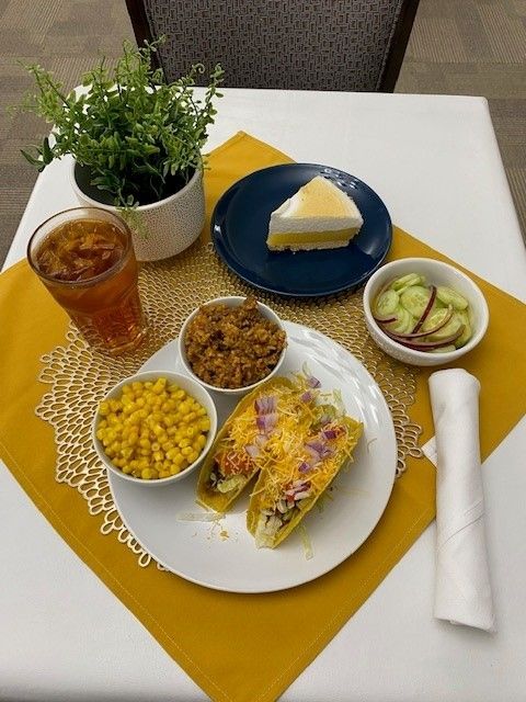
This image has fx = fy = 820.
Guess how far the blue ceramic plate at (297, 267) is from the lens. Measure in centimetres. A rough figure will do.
Around 89 cm.
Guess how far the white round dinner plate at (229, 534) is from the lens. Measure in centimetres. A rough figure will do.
Around 72 cm.
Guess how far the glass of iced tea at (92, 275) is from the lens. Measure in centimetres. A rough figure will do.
Around 78 cm.
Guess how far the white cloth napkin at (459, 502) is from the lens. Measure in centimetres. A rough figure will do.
Around 71 cm.
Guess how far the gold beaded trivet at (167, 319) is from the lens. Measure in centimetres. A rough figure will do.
Around 87 cm.
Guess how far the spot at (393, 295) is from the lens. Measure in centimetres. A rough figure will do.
Around 83 cm.
